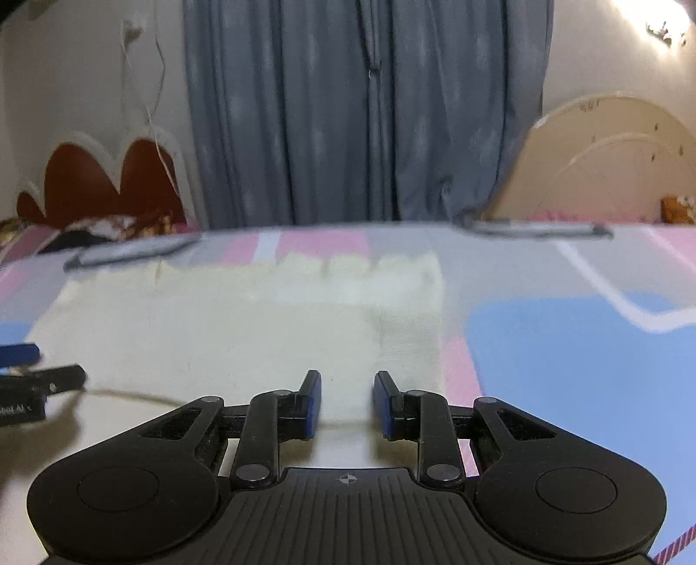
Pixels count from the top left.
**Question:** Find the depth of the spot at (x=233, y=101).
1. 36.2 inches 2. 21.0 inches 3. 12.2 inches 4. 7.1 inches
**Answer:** 1.

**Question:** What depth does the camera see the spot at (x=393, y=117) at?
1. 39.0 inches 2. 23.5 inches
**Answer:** 1.

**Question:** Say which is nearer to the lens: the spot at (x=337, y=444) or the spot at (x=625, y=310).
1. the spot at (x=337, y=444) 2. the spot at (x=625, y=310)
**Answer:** 1.

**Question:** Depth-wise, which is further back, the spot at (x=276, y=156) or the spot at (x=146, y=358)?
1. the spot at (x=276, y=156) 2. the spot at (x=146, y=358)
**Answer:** 1.

